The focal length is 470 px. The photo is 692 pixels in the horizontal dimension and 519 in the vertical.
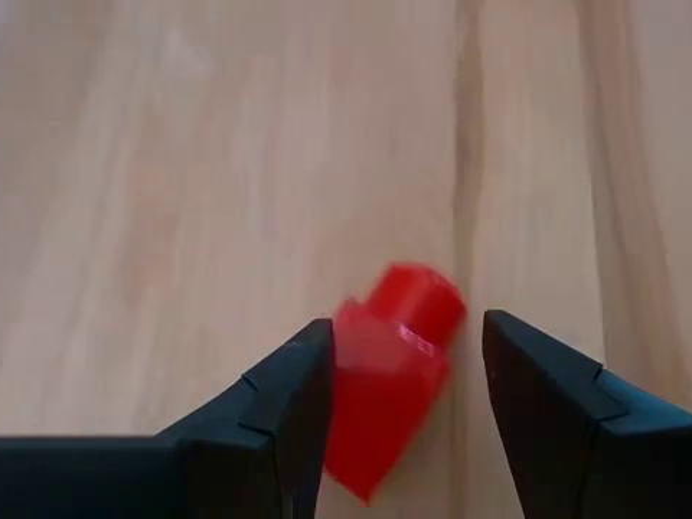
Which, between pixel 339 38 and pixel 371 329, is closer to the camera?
pixel 371 329

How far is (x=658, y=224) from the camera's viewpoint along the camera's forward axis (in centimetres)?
15.4

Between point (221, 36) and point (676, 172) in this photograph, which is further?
point (221, 36)

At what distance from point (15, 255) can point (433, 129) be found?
150 mm

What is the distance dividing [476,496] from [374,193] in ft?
0.321

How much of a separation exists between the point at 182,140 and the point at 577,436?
15.5cm

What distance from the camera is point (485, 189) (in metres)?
0.160

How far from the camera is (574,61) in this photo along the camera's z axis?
0.177 m

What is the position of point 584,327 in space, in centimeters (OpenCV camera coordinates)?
(7.4, 2.1, 14.3)

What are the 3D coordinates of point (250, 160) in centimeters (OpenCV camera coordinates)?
(-3.4, -3.5, 16.6)

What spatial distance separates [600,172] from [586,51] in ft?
0.176

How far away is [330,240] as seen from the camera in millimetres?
155

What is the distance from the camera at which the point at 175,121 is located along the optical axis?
17.2cm

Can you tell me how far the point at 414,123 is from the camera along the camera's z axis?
0.170m

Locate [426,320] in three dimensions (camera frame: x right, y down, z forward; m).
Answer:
(0.020, 0.015, 0.118)

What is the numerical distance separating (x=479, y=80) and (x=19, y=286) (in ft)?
0.577

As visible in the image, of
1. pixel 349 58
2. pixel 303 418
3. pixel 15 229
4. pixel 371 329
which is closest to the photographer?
pixel 303 418

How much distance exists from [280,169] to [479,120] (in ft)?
0.243

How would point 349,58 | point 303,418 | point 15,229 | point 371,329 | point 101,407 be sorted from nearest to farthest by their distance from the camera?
point 303,418, point 371,329, point 101,407, point 15,229, point 349,58

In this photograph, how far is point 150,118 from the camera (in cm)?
17.3

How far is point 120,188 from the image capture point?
0.164 meters

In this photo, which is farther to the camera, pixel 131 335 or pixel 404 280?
pixel 131 335

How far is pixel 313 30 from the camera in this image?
0.606 ft
